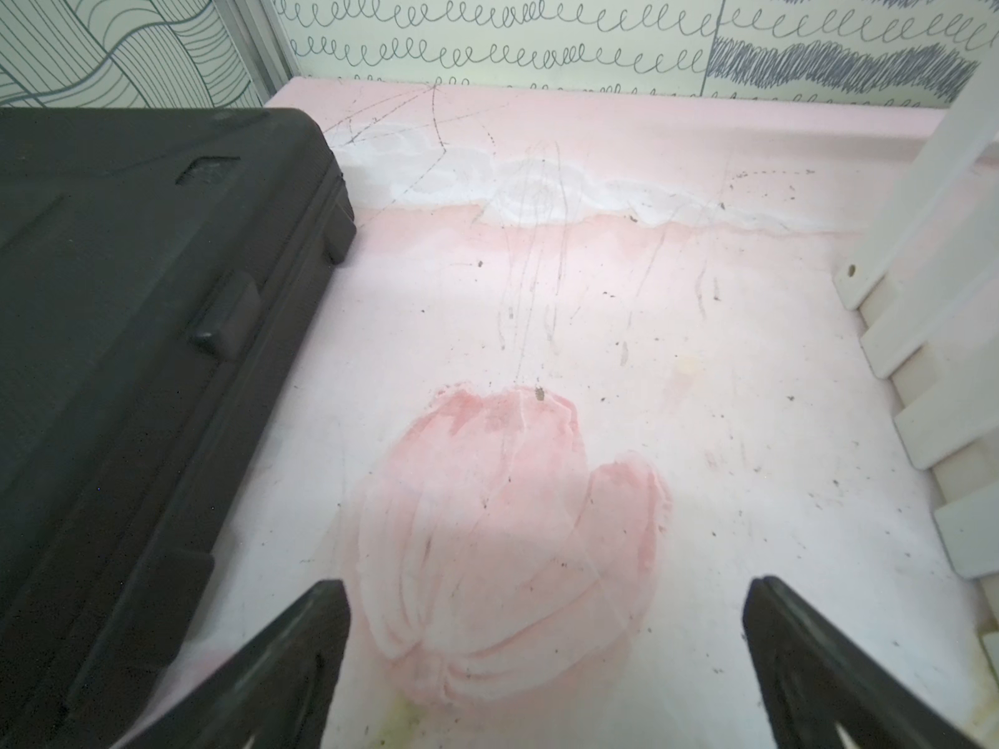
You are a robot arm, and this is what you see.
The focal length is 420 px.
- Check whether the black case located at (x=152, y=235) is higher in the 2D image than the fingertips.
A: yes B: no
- A
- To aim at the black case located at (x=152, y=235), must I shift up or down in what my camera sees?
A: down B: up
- B
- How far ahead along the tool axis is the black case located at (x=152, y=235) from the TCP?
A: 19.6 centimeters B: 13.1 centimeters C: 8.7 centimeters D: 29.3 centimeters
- C
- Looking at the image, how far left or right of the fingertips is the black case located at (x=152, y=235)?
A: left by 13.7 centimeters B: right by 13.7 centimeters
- A
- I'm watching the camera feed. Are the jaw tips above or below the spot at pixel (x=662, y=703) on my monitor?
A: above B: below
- A
